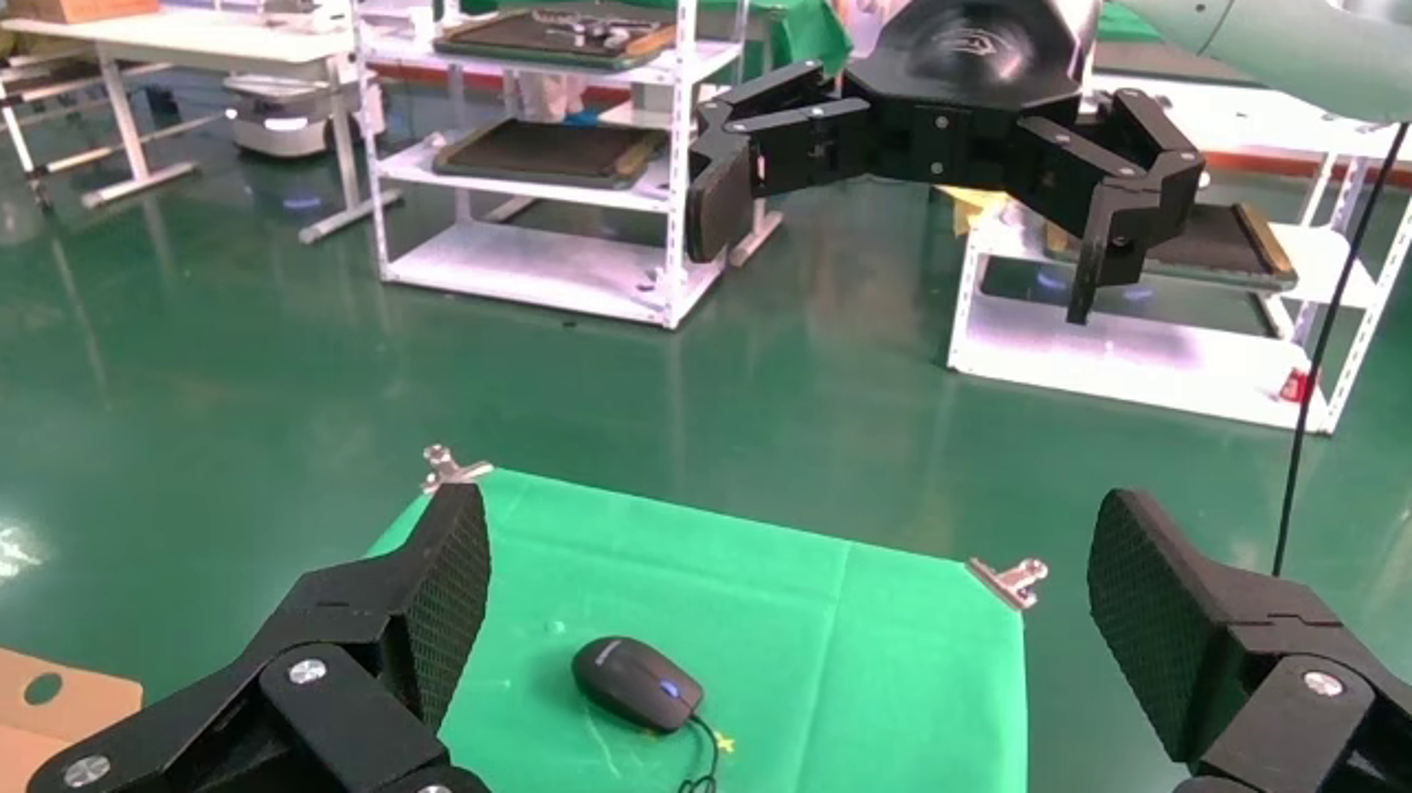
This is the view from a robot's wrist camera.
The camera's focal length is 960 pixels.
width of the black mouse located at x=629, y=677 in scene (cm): 5.2
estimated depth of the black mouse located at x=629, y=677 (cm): 70.5
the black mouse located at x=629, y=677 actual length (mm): 97
